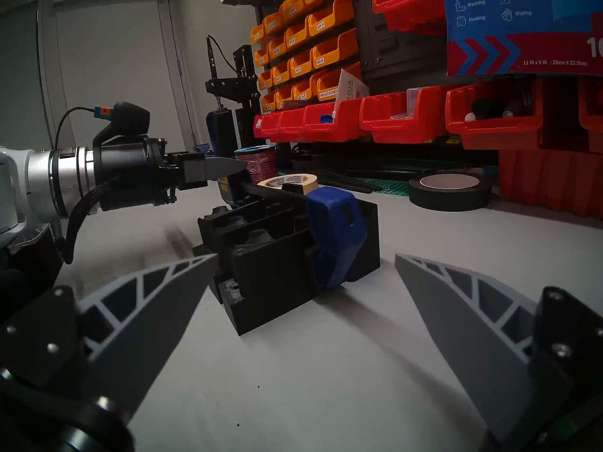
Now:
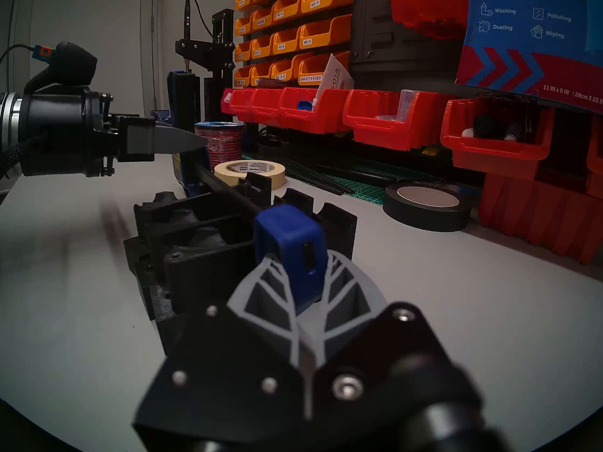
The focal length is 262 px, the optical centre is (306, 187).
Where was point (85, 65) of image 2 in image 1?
[141, 118]
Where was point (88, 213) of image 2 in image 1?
[157, 237]
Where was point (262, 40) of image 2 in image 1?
[281, 67]
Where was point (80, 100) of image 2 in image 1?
[142, 146]
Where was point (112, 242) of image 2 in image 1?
[180, 254]
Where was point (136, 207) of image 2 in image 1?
[199, 220]
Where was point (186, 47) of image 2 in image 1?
[215, 86]
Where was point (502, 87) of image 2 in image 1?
[488, 71]
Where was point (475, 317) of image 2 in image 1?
[490, 276]
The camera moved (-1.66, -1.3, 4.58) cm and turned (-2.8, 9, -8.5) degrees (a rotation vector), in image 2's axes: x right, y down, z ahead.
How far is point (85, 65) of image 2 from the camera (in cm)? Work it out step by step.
In image 1: (141, 118)
Lens distortion: too large to triangulate
Depth ≈ 19.4 cm
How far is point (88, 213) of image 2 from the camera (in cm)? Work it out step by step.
In image 1: (157, 237)
Lens distortion: too large to triangulate
Depth ≈ 29.1 cm
